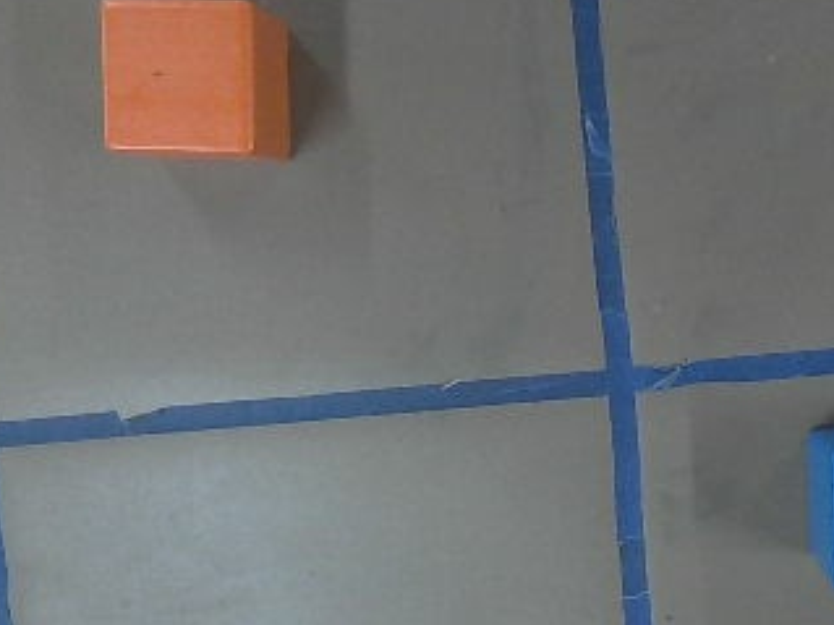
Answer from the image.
For the orange block at (192, 66), the width is 0.062 meters.
